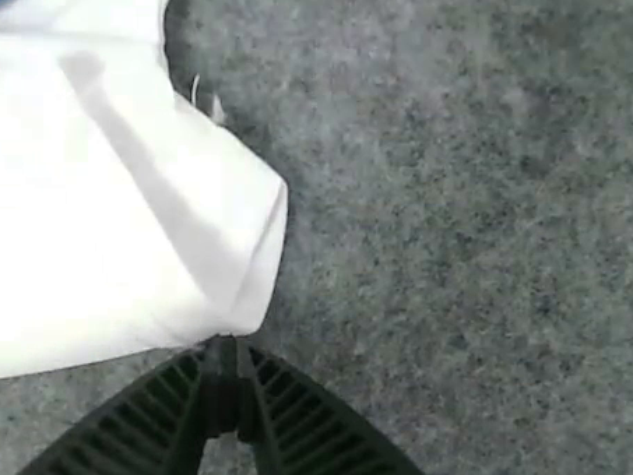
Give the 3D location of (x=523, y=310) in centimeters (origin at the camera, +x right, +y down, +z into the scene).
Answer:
(4.6, 1.6, 14.2)

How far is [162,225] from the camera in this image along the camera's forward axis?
0.13 m

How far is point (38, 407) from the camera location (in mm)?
131

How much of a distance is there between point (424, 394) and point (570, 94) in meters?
0.08

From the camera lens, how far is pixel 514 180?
0.477ft

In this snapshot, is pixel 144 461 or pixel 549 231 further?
pixel 549 231

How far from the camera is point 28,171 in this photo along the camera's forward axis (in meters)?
0.13

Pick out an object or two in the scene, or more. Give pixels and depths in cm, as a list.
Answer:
- white shirt [28,238]: 12.6 cm

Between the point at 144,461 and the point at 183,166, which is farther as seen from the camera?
the point at 183,166

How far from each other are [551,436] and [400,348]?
0.123 feet

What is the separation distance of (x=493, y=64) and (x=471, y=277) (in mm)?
49

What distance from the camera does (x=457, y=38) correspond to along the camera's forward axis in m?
0.15

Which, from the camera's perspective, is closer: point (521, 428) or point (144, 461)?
point (144, 461)

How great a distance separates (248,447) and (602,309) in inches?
3.29

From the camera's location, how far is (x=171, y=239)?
12.8 centimetres

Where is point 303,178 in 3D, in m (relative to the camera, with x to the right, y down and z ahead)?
(-0.003, -0.013, 0.141)

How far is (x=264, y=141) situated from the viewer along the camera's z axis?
141 millimetres

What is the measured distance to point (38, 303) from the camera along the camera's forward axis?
0.12m
